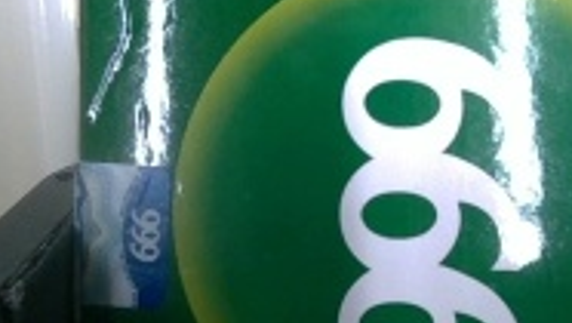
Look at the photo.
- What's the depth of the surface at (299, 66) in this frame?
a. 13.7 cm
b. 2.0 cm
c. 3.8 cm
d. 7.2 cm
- d. 7.2 cm
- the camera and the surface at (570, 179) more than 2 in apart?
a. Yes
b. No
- a. Yes
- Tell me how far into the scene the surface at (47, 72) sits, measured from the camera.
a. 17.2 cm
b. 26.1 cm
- a. 17.2 cm
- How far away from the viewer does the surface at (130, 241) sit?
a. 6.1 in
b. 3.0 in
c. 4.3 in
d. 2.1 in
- b. 3.0 in
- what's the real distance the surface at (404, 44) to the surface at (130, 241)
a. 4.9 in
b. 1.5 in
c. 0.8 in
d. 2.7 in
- b. 1.5 in
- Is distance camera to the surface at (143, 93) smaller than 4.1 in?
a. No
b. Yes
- b. Yes
